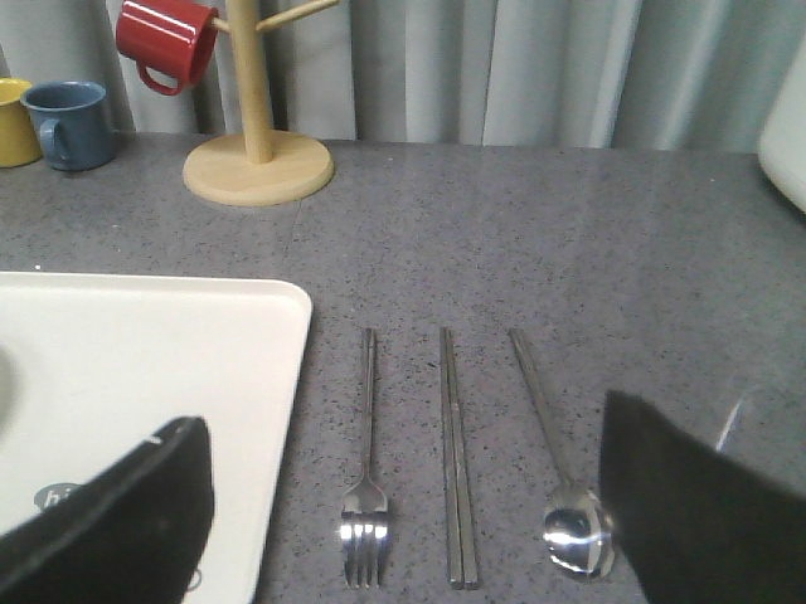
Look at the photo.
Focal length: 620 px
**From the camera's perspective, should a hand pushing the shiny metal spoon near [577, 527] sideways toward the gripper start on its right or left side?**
right

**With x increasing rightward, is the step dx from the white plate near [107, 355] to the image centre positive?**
yes

